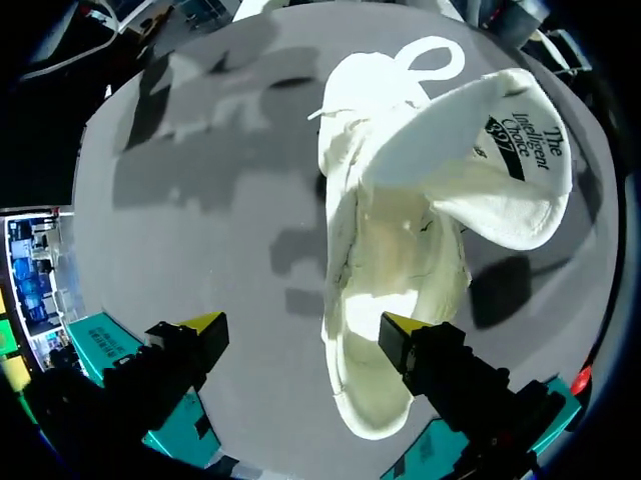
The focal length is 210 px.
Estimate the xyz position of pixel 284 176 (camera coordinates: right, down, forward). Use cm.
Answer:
(-2.7, -6.1, 20.3)

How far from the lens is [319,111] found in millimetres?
187

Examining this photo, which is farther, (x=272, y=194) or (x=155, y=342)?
(x=272, y=194)

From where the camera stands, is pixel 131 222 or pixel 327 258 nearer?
pixel 327 258

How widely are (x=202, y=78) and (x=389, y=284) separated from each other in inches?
14.05

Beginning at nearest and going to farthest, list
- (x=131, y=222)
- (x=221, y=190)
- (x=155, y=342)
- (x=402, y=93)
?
(x=155, y=342) → (x=402, y=93) → (x=221, y=190) → (x=131, y=222)

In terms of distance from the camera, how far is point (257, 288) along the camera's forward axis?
22.0 centimetres

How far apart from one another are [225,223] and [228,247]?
27 millimetres

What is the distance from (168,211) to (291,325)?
218 mm

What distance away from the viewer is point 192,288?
0.790 ft

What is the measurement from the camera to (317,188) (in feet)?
0.648

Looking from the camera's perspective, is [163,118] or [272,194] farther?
[163,118]

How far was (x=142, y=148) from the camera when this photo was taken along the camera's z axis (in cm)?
24.7

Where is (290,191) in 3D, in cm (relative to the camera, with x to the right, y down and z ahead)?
(-2.0, -4.5, 20.3)

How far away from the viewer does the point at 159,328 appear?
0.066m

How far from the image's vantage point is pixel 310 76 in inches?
7.35

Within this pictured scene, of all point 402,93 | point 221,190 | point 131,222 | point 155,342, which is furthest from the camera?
point 131,222

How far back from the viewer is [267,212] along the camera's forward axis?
0.210 meters

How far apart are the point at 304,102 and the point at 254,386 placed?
1.194 ft

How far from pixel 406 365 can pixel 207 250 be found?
0.230m

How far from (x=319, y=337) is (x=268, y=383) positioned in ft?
0.370

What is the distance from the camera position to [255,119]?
0.203 metres

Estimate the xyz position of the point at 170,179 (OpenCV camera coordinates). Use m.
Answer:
(-0.192, -0.080, 0.235)
